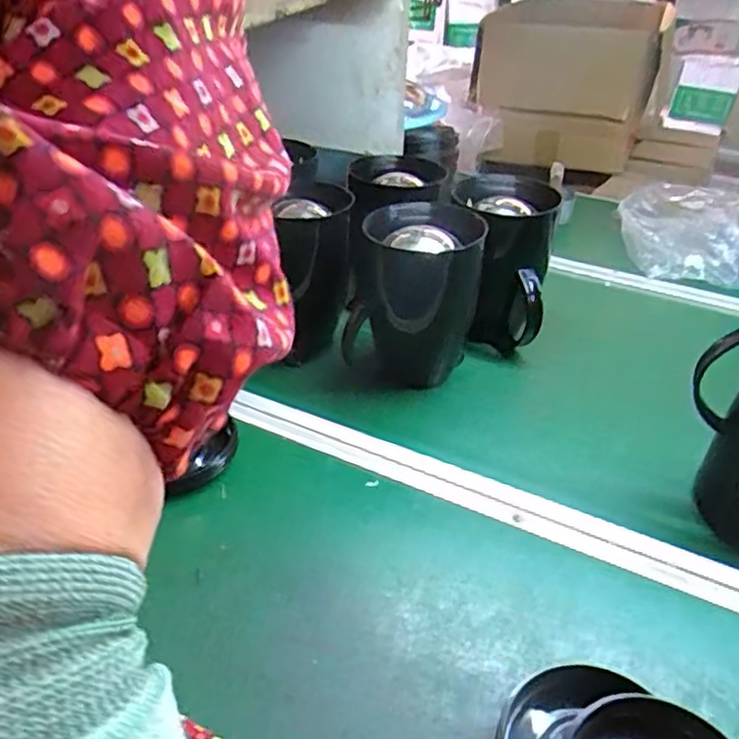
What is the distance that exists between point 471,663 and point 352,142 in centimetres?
89.9

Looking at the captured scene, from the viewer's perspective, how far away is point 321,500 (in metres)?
0.621

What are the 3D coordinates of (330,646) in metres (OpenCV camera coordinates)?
(-0.030, 0.209, 0.496)

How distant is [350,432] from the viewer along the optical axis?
2.267 ft

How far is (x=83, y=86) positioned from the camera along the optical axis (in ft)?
0.555

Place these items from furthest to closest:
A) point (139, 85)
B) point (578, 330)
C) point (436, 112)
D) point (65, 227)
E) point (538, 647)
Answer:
point (436, 112), point (578, 330), point (538, 647), point (139, 85), point (65, 227)

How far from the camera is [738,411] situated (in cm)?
59.3

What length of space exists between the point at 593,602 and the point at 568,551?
5.4 cm

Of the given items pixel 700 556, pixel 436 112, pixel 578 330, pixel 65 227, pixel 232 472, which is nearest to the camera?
pixel 65 227

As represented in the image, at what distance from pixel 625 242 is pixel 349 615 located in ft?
3.047

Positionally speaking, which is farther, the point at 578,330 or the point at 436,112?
the point at 436,112

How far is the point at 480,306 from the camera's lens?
0.825 metres

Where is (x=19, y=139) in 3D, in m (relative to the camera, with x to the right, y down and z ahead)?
(-0.066, -0.043, 0.123)

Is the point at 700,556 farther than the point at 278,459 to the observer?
No

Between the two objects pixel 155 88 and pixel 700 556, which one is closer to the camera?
pixel 155 88

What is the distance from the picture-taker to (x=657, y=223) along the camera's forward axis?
1.180 meters

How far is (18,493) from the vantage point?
114mm

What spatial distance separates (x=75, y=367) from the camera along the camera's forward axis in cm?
13.2

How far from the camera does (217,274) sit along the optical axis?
0.152 m

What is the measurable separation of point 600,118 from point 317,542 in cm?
154.5

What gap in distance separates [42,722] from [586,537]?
54.7cm

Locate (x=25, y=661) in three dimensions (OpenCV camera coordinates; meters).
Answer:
(-0.056, 0.048, 0.107)

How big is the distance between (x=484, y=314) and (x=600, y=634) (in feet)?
1.390
